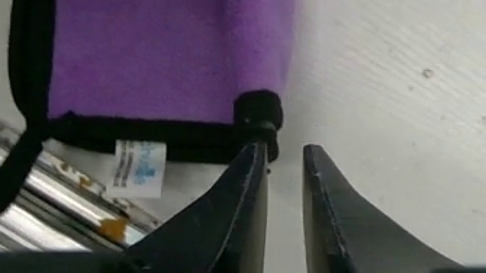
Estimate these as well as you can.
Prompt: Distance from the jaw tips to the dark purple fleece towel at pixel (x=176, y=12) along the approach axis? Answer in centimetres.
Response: 9.1 cm

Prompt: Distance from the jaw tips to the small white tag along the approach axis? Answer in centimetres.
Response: 4.0 cm

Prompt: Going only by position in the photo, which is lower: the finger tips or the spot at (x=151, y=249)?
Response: the spot at (x=151, y=249)

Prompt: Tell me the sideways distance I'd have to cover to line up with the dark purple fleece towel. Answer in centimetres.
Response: left 4.5 cm

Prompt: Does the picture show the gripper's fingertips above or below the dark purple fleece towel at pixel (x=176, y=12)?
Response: below

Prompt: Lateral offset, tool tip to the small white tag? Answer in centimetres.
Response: left 5.7 cm

